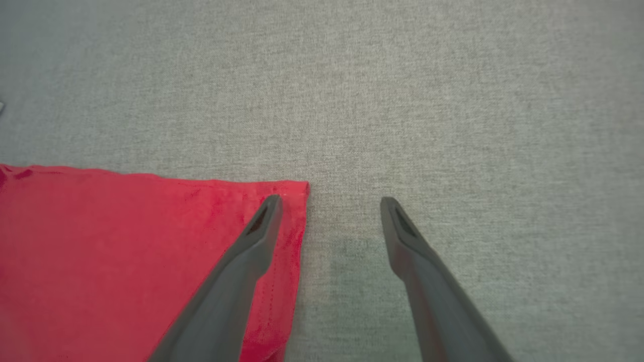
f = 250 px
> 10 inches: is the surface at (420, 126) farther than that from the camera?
no
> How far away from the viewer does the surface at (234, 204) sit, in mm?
About 130 millimetres from the camera.
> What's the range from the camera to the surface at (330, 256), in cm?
12.0 centimetres, roughly.
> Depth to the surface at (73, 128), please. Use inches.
That's 6.5 inches.
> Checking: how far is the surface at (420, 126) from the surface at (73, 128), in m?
They're about 0.226 metres apart.
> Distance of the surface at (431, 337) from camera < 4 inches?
yes
